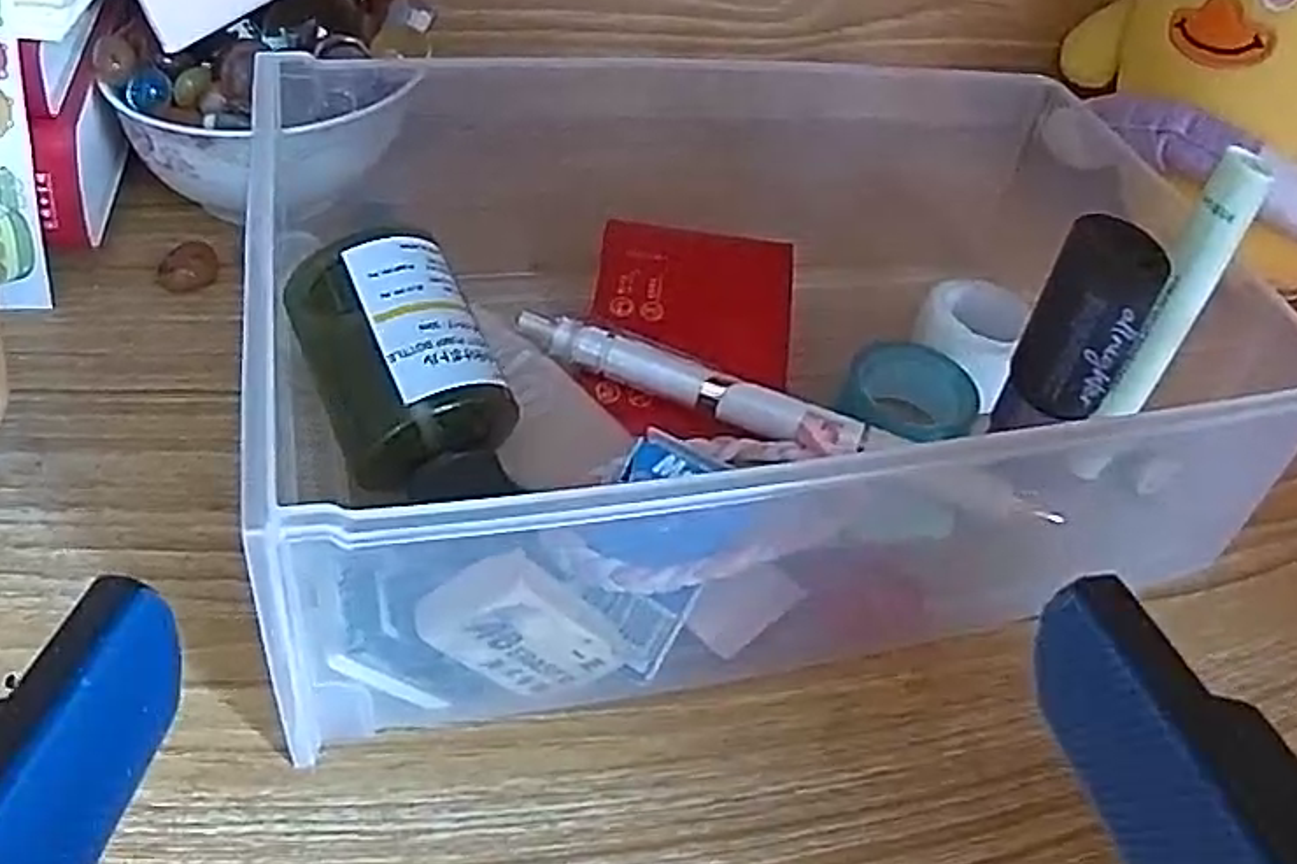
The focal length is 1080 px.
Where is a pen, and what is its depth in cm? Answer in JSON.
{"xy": [605, 351], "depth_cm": 27.2}
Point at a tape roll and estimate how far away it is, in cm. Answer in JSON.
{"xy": [975, 319], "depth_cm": 30.7}
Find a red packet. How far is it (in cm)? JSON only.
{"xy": [712, 297], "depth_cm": 29.8}
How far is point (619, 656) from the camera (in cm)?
20.7
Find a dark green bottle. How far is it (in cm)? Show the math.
Pixel: (411, 382)
Edge pixels: (352, 233), (448, 476)
Size in pixels = √((448 − 352)² + (476 − 233)²) = 261 px
True size ≈ 6.0 cm
Depth = focal length × true size ÷ size in pixels = 1080 × 6.0 ÷ 261 = 24.8 cm
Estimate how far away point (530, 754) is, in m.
0.210
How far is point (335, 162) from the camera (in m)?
0.299
